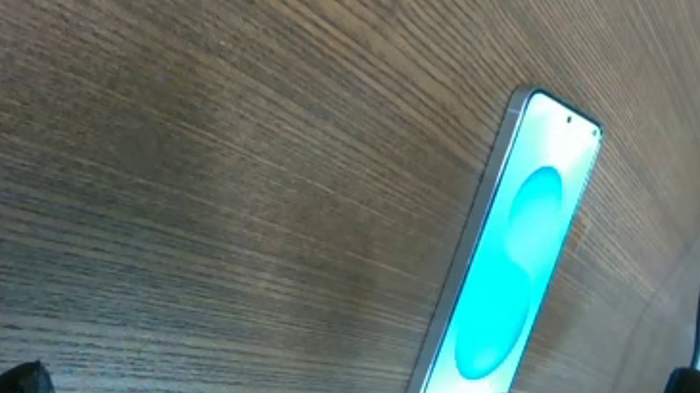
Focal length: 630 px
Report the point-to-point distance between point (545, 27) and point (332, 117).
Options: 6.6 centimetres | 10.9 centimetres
10.9 centimetres
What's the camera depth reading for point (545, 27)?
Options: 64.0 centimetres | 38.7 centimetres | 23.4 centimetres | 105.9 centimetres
23.4 centimetres
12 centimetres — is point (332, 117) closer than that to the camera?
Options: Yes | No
No
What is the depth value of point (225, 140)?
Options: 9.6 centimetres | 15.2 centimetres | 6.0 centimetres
15.2 centimetres
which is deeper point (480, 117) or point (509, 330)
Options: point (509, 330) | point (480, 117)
point (509, 330)
